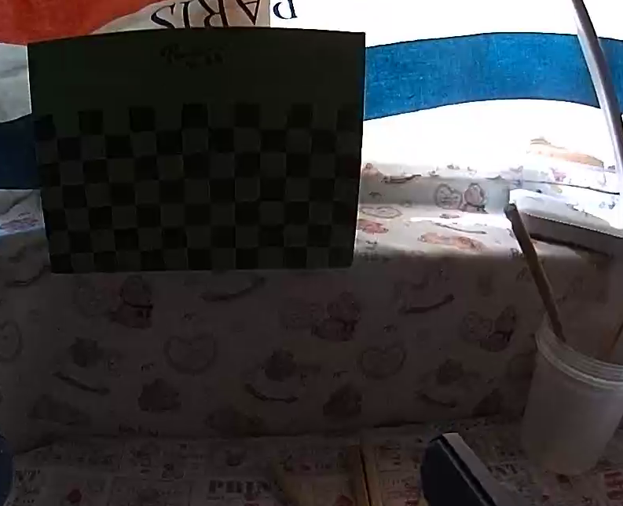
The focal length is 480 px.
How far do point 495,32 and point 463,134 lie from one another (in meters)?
0.101

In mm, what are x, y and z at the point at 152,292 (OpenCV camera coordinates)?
(-97, 24, 283)

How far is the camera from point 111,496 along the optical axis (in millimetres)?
261

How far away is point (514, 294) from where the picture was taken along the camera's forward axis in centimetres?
33.5

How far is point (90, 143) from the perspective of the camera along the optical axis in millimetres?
223

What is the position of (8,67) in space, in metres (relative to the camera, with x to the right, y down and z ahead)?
(-0.195, -0.132, 0.260)

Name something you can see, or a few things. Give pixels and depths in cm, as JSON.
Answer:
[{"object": "green checkered box", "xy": [197, 156], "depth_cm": 23.7}]

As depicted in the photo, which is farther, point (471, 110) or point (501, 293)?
point (471, 110)

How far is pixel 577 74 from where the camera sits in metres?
0.367

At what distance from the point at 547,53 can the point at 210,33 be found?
31.9cm

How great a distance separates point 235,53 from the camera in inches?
8.72

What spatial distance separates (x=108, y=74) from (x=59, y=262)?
4.29 inches

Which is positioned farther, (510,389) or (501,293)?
(510,389)

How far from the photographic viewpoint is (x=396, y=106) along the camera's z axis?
0.396 metres

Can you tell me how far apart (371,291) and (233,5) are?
254 millimetres

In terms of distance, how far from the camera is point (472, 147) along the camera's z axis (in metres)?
0.421

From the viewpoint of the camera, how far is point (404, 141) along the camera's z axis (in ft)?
1.340

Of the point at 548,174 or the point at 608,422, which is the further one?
the point at 548,174
